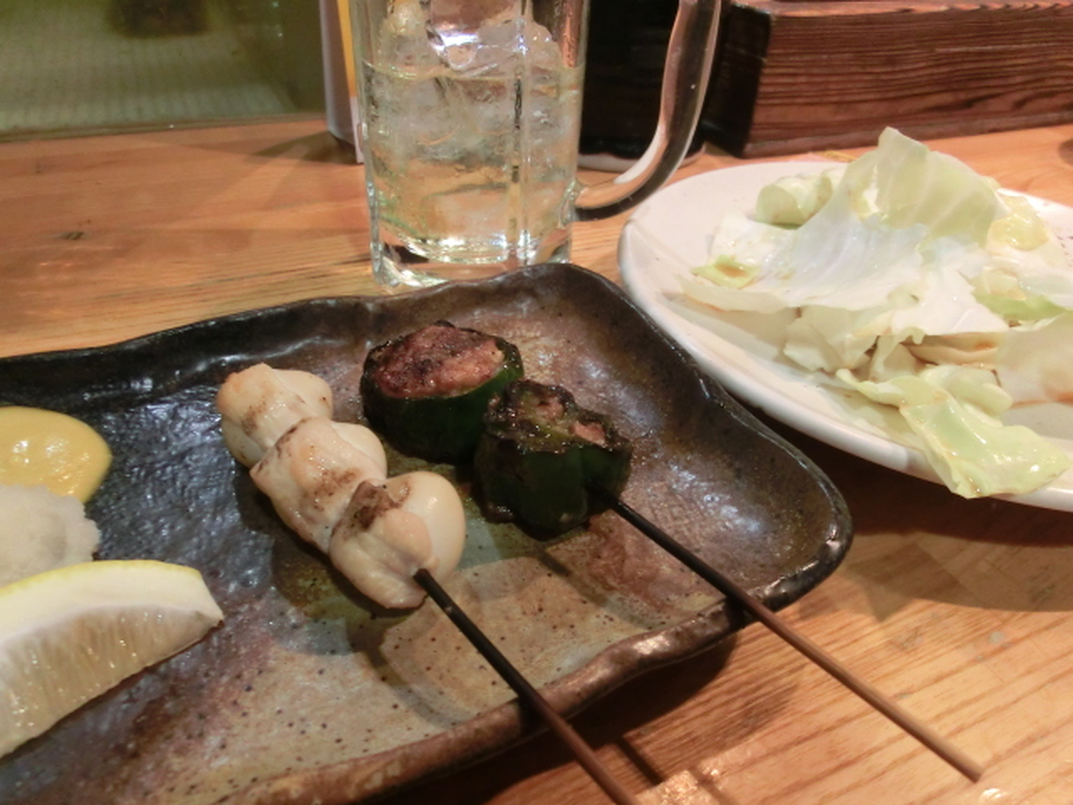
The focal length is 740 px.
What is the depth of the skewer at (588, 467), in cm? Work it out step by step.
Endpoints: (367, 352), (980, 773)
True size ≈ 15.9 cm
Size in the image = √((980 - 367)² + (773 - 352)²) = 744 px
Depth = focal length × true size / size in the image = 740 × 15.9 / 744 = 15.8 cm
